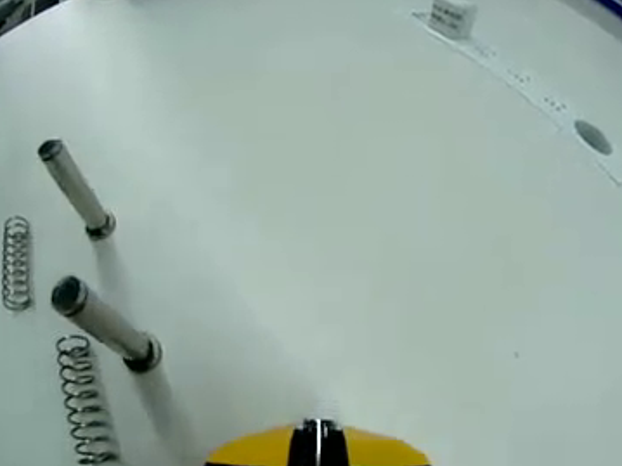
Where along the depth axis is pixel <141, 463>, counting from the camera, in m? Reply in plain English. The range from the camera to pixel <141, 463> is 0.105 m.
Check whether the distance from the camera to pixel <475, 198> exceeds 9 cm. Yes
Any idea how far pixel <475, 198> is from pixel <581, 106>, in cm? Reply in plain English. Taking depth into account, pixel <475, 198> and pixel <581, 106> are 20.9 cm apart.
